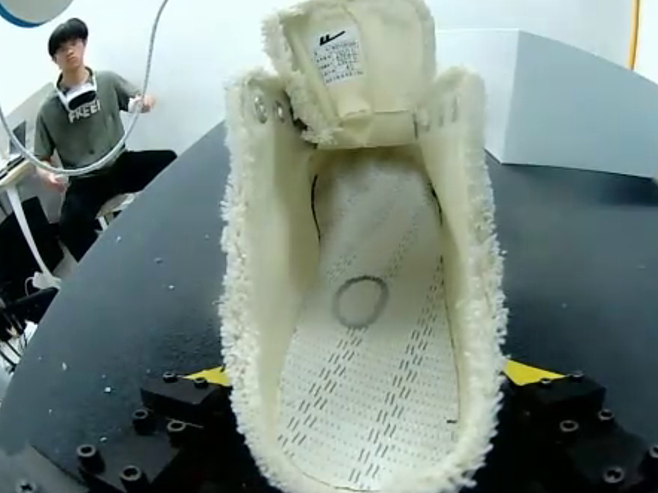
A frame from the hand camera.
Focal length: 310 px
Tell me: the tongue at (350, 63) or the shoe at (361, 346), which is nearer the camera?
shoe
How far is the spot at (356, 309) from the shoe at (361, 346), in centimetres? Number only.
2.0
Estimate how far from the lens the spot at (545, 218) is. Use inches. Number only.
7.6
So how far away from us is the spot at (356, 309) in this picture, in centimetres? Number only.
12.9
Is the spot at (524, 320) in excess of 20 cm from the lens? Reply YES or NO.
NO.
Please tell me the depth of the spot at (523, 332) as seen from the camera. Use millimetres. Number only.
120
